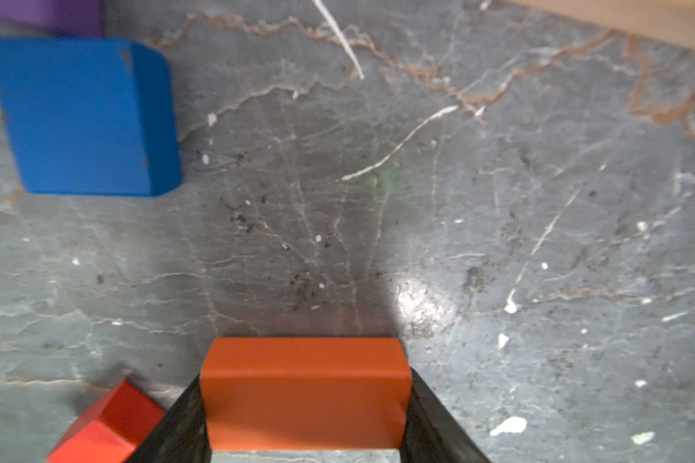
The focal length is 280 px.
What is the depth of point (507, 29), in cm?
6.4
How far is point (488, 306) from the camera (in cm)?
8.7
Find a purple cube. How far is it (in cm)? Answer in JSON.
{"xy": [72, 17], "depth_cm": 5.6}
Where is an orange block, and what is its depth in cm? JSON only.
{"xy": [290, 393], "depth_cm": 7.9}
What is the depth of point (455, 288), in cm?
8.6
